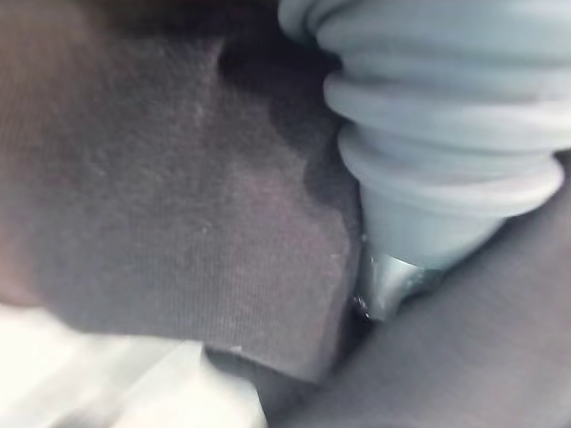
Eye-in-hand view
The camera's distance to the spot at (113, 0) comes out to 63 millimetres.
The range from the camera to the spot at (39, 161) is 67 millimetres.
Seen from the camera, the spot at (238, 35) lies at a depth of 61 millimetres.
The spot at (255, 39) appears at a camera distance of 62 millimetres.
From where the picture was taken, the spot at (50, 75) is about 65 millimetres away.
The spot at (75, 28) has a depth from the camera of 64 millimetres.
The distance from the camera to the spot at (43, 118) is 66 millimetres.
